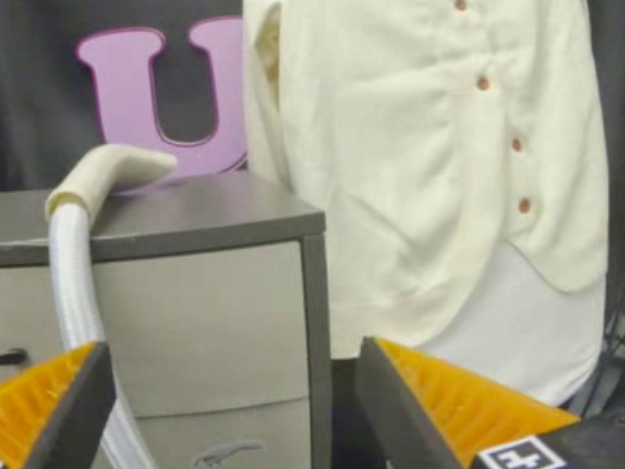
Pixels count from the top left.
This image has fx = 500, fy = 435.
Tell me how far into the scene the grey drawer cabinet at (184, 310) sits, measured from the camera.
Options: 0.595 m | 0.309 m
0.309 m
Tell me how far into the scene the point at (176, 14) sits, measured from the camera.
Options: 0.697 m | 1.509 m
0.697 m
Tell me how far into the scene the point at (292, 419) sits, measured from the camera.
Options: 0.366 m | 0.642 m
0.366 m
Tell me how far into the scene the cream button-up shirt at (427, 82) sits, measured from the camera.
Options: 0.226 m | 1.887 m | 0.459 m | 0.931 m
0.459 m
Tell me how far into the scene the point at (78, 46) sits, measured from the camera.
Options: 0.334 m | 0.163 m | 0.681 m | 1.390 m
0.681 m
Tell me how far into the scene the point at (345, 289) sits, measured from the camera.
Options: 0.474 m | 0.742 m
0.474 m
